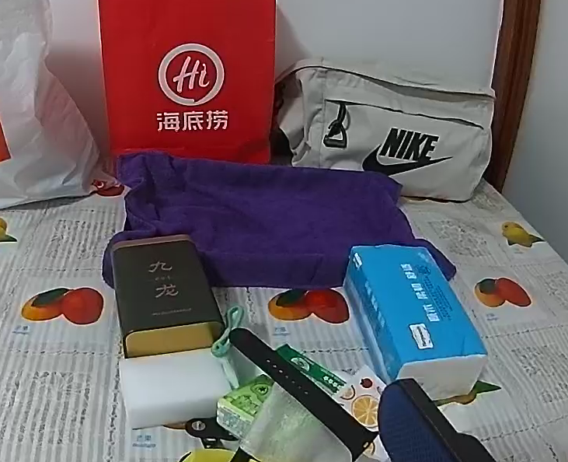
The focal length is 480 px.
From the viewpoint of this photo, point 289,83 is 69 centimetres away.
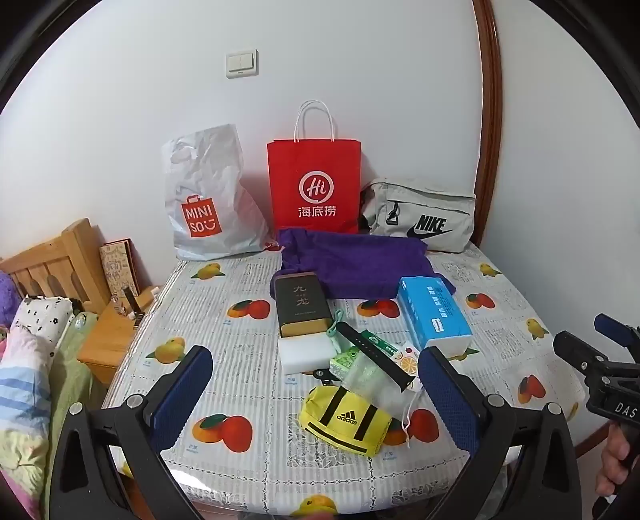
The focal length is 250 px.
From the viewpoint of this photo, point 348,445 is 23 centimetres away.
